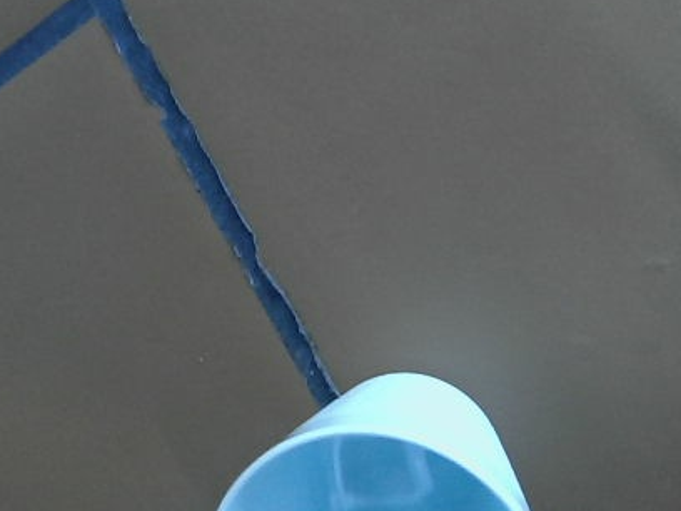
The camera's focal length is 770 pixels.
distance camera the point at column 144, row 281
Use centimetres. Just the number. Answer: 25.9
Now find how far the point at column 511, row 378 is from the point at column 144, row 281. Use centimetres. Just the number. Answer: 12.3
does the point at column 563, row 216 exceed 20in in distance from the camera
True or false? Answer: false
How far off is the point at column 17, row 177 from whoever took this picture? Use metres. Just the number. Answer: 0.264
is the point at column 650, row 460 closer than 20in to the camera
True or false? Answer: true
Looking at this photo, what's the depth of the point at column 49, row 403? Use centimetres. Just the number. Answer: 27.3
